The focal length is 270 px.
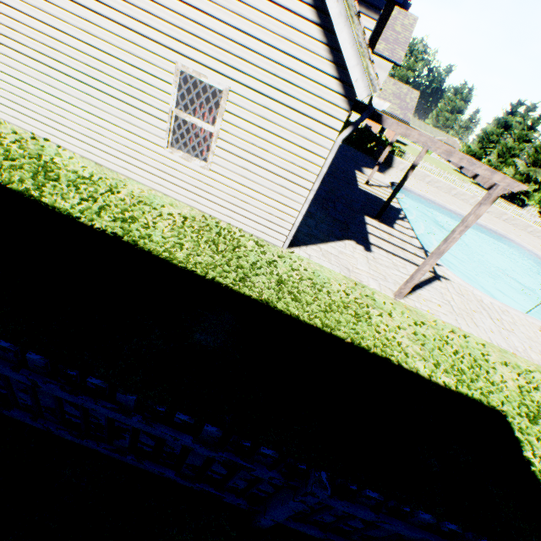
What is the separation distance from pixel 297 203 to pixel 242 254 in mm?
1612

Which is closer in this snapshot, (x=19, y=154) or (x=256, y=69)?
(x=256, y=69)

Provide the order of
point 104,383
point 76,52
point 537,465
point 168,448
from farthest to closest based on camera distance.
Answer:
point 76,52
point 537,465
point 168,448
point 104,383

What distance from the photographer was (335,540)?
95.3 inches

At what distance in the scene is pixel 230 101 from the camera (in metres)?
4.92

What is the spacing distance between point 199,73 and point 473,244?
2258cm

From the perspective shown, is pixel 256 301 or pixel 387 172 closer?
pixel 256 301

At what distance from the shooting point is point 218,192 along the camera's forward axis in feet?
19.5

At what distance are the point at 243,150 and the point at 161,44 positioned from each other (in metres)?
2.14

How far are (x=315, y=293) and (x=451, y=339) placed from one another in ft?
11.5

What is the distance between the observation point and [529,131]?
38.1m

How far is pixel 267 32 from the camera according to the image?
429 cm

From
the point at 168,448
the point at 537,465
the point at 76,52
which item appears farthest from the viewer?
the point at 76,52

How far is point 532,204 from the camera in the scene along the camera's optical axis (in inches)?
1852

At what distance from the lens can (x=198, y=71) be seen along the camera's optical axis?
4.77 meters

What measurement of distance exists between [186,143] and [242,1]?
263 cm

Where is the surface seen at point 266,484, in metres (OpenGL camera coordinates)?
(-0.03, -1.68, -2.13)

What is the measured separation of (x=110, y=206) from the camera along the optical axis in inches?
200

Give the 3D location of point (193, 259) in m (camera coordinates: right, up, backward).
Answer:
(-1.41, 0.21, -4.93)

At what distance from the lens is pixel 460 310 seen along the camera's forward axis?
748 centimetres

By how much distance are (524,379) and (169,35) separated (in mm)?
10063

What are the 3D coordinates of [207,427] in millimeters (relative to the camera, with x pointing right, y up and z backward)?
(-420, -1046, -1805)

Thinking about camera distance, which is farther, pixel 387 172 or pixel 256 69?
pixel 387 172
